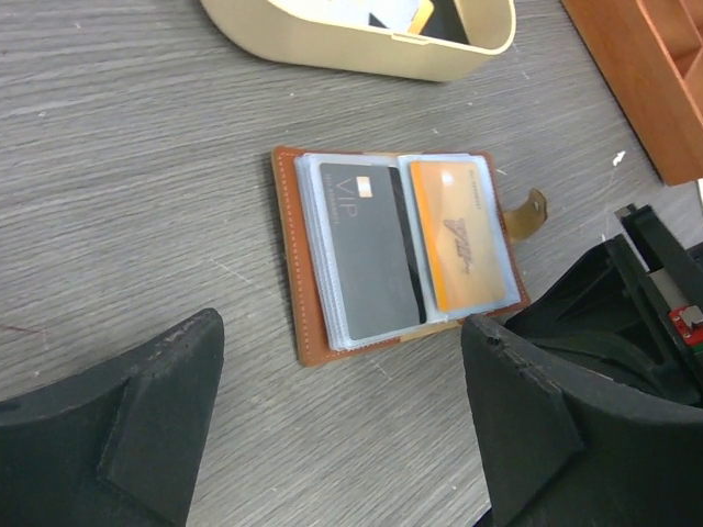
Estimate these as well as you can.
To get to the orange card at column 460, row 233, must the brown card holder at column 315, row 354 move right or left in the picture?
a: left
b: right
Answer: b
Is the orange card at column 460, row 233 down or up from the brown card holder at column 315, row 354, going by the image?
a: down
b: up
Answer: b
